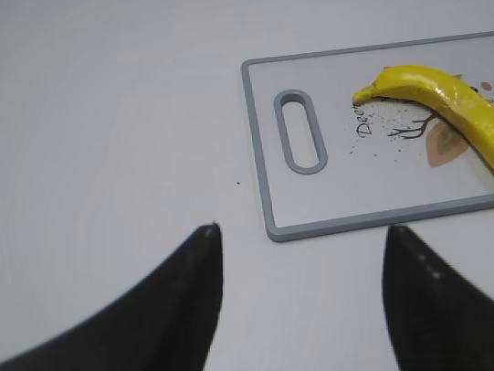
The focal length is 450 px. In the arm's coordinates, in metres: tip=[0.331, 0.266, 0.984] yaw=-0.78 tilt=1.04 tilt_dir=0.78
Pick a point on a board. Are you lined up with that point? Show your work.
Board: pixel (274, 207)
Spot straight below the gripper: below the picture
Error right in the picture ≈ -0.017 m
Error up in the picture ≈ 0.145 m
Picture right, in the arm's axes = (cos(yaw), sin(yaw)) = (cos(-0.78), sin(-0.78)) = (0.711, -0.703)
Picture up, in the arm's axes = (-sin(yaw), cos(yaw)) = (0.703, 0.711)
Move = error right * picture right + error up * picture up = -0.017 * (0.711, -0.703) + 0.145 * (0.703, 0.711) = (0.090, 0.115) m
Target = tip + move = (0.331, 0.266) + (0.090, 0.115) = (0.421, 0.381) m
Distance to move = sqrt(0.090^2 + 0.115^2) = 0.146 m
Lined up (within 0.02 m)? 0.146 >= 0.02, so no
